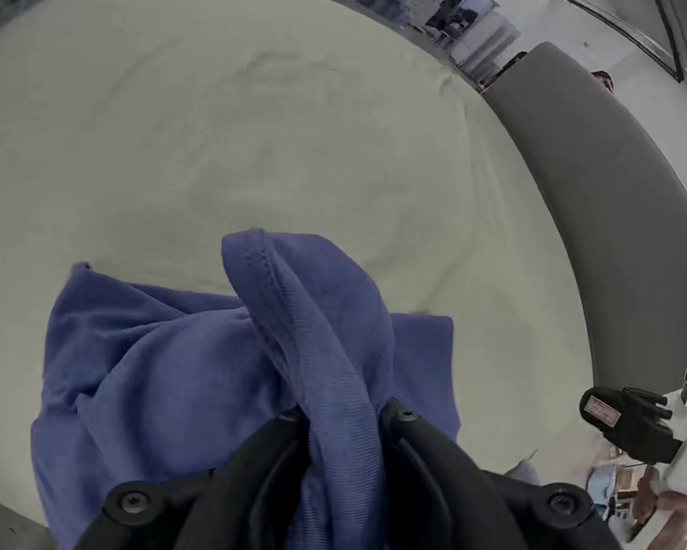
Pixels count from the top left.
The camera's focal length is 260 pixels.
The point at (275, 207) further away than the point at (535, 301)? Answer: nope
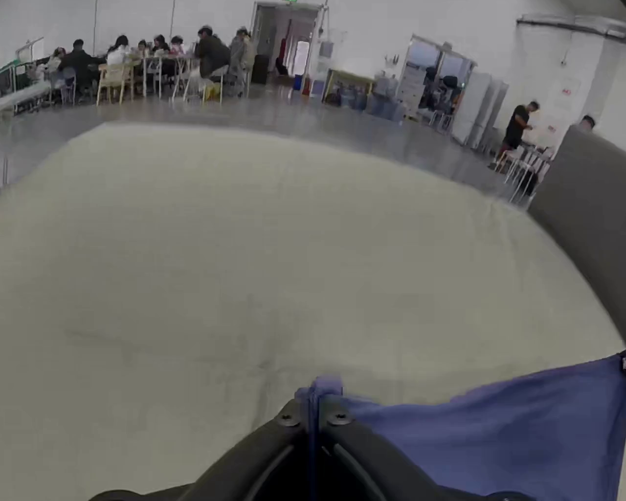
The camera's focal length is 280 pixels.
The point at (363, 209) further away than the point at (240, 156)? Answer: nope
